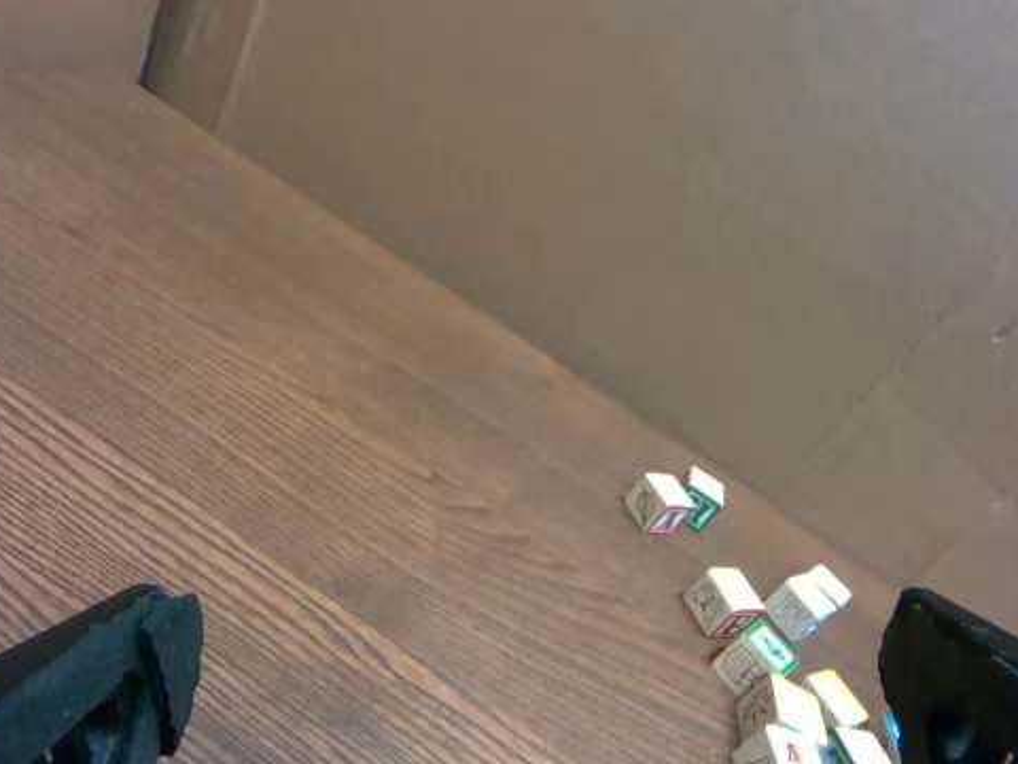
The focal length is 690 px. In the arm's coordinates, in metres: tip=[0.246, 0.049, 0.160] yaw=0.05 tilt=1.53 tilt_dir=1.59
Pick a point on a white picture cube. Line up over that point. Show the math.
White picture cube: at (779, 703)
Going straight down, the gripper lands: below the picture
Gap right in the picture ≈ 0.234 m
Gap up in the picture ≈ 0.157 m
Picture right, in the arm's axes = (cos(yaw), sin(yaw)) = (cos(0.05), sin(0.05)) = (0.999, 0.050)
Picture up, in the arm's axes = (-sin(yaw), cos(yaw)) = (-0.050, 0.999)
Move = gap right × picture right + gap up × picture up = 0.234 × (0.999, 0.050) + 0.157 × (-0.050, 0.999) = (0.226, 0.169) m
New position = tip + move = (0.246, 0.049) + (0.226, 0.169) = (0.472, 0.218) m
Distance to move = √(0.226² + 0.169²) = 0.282 m
Lined up before moving (within 0.02 m)? 0.282 ≥ 0.02, so no
